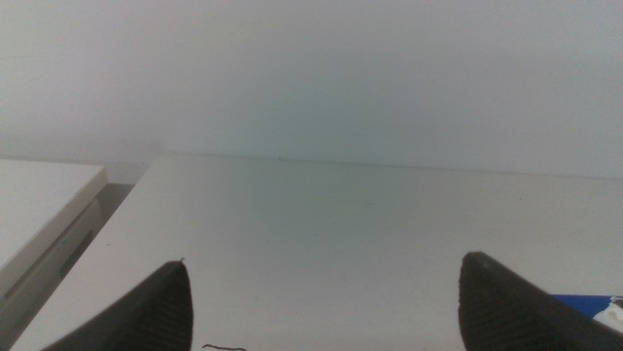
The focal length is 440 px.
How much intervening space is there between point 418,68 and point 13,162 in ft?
1.856

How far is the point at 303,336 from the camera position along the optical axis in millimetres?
352

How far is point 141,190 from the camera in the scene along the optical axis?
0.554 meters

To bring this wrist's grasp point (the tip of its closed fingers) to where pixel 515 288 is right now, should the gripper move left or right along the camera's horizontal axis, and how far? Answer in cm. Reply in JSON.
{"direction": "right", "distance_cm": 3.8}

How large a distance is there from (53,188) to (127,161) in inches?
5.21

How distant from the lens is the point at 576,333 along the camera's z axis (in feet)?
0.250

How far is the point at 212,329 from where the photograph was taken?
1.159 ft

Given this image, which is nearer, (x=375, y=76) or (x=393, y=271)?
(x=393, y=271)

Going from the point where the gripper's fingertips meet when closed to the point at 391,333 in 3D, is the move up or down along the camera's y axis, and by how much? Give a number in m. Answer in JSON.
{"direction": "down", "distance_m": 0.099}

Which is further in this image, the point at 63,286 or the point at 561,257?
the point at 561,257

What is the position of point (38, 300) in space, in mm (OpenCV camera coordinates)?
(-269, 119, 428)

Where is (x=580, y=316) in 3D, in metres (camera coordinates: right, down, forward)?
(0.050, 0.026, 0.084)

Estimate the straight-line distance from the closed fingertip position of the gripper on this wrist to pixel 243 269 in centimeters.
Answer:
31.8

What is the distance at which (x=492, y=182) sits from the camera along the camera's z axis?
63.9 cm

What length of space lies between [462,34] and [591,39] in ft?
0.565

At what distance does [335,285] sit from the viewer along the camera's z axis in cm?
40.9

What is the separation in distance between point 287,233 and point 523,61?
1.311ft

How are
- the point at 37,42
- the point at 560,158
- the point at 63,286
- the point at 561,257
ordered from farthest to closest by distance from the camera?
the point at 560,158
the point at 37,42
the point at 561,257
the point at 63,286

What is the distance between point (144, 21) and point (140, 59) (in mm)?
50

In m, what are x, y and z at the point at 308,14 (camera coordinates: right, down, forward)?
(-0.011, -0.209, 0.565)

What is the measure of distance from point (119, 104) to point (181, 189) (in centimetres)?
16.6

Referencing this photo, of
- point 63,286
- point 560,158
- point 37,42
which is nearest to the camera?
point 63,286

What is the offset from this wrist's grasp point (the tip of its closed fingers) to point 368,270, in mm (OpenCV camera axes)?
(48, 63, 316)

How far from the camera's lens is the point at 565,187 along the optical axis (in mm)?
640

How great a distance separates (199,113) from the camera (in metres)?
0.625

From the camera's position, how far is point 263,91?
0.610m

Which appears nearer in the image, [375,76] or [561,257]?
[561,257]
